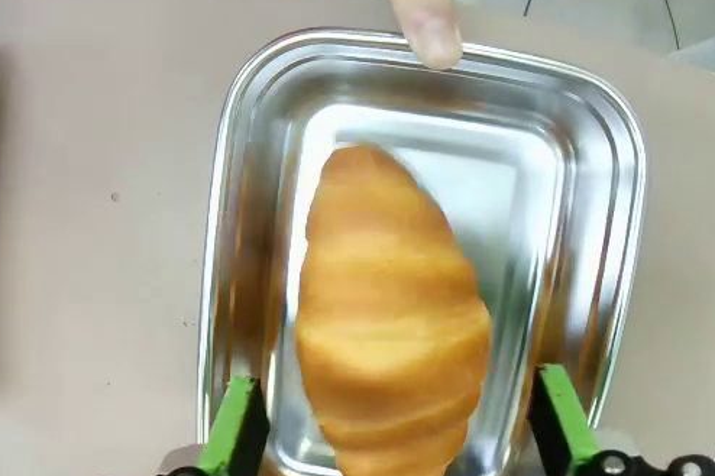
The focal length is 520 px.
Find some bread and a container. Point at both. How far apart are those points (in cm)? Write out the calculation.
Bread: at (394, 336), depth ≈ 15.4 cm
Container: at (599, 177), depth ≈ 16.2 cm
Gap in the image plane ≈ 8.5 cm
Depth gap = 16.2 − 15.4 = 0.8 cm
Straight-line distance = √(gap in the image plane² + depth gap²) = √(8.5² + 0.8²) = 8.5 cm
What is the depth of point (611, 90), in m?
0.14
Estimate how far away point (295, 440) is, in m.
0.21
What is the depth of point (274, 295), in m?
0.20
